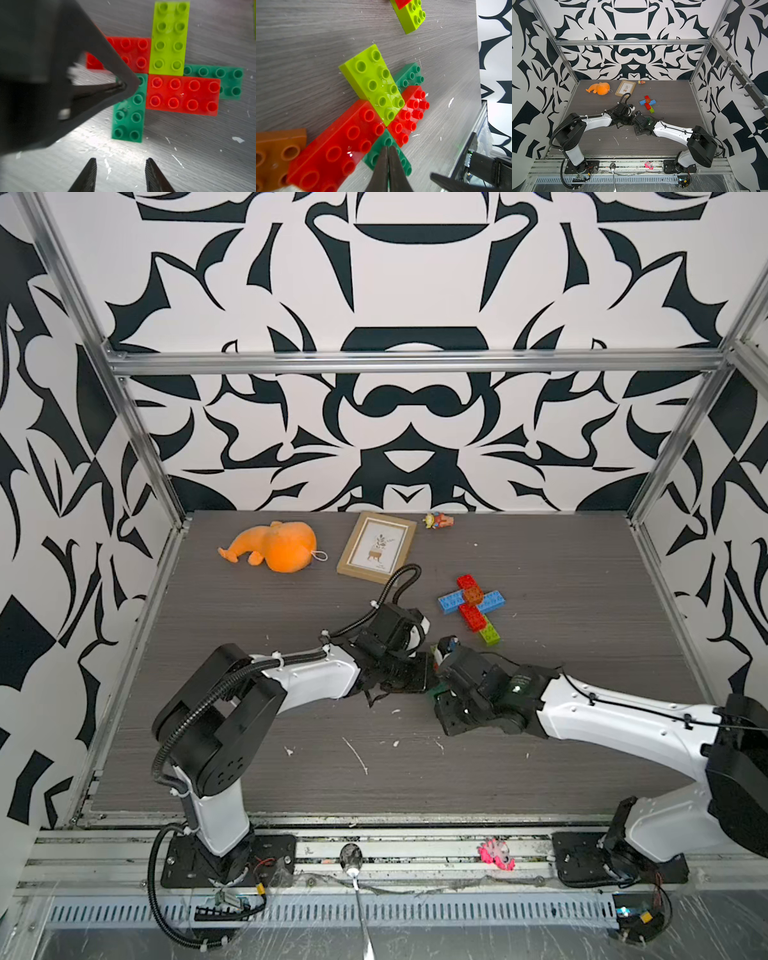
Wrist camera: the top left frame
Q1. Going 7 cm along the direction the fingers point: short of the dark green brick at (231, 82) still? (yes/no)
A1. no

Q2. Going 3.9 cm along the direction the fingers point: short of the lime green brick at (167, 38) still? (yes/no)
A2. yes

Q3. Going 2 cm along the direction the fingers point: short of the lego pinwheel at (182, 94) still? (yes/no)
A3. yes

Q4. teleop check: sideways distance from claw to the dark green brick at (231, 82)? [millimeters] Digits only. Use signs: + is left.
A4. -103

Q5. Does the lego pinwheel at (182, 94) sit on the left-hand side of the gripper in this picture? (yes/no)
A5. no

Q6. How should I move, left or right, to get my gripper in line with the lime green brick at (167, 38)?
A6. right

